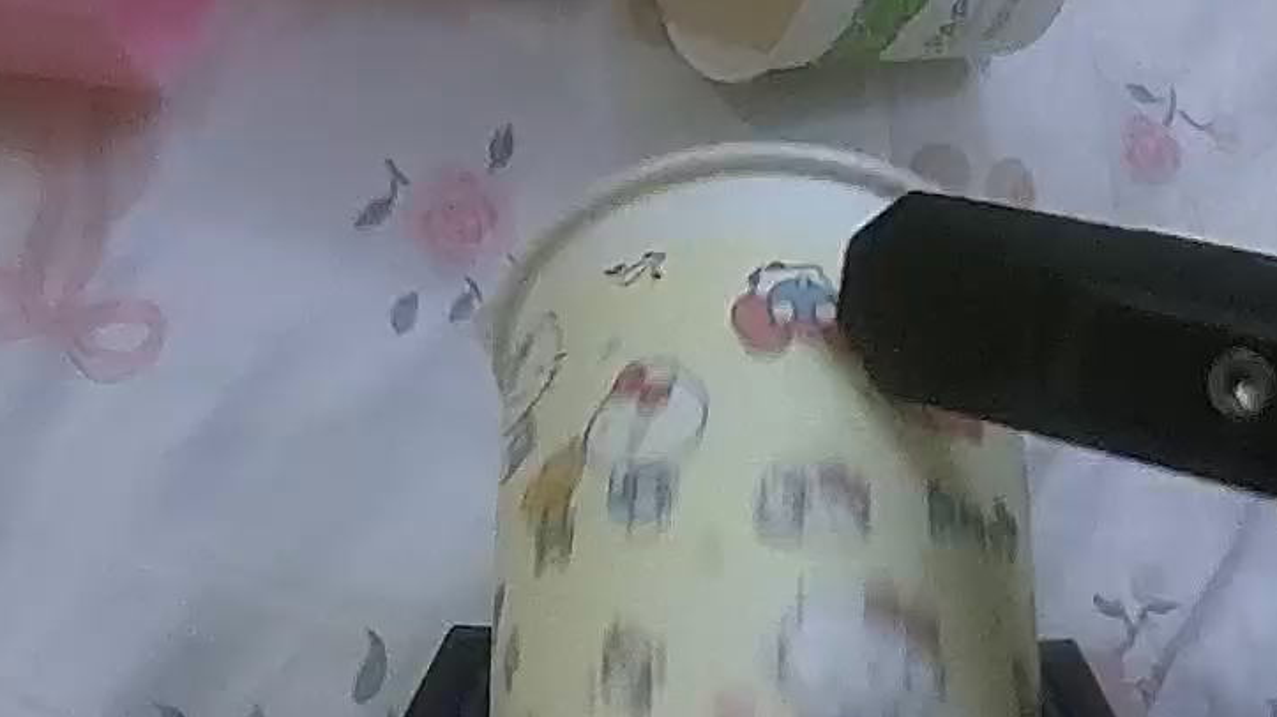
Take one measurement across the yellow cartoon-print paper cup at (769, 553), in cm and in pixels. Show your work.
Physical size: about 5.1 cm
Edges: (495, 553), (1025, 553)
Size in the image = 1025 - 495 = 530 px
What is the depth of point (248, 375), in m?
0.19
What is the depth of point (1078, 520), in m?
0.24
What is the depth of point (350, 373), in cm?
19.5
